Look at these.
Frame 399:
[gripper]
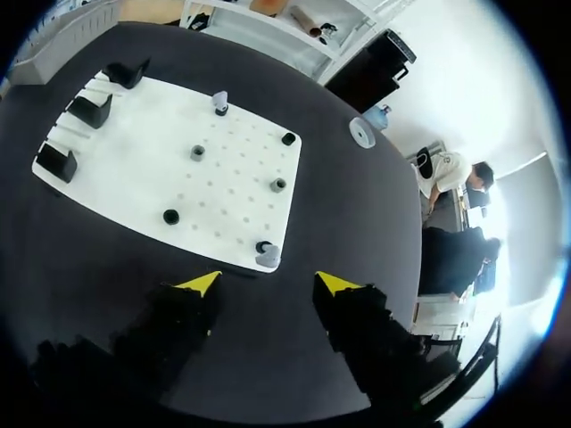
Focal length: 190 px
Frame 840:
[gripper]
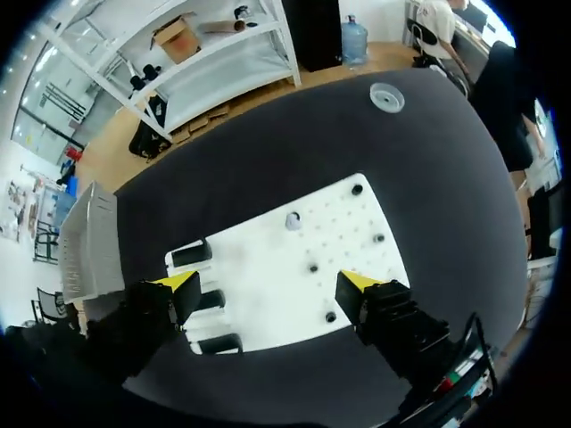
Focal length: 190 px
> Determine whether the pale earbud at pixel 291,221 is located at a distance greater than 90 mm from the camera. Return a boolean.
true
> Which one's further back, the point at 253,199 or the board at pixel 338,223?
the point at 253,199
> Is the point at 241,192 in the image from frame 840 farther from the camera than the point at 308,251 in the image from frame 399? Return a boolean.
true
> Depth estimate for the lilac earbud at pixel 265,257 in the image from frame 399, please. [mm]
132 mm
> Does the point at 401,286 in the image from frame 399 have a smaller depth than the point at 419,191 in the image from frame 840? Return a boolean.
false
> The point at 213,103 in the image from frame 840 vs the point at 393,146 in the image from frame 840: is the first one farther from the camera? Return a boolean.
true
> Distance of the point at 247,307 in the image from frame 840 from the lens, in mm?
202 mm
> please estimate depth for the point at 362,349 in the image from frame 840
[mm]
162 mm
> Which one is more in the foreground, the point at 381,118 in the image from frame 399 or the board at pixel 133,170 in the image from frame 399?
the board at pixel 133,170 in the image from frame 399
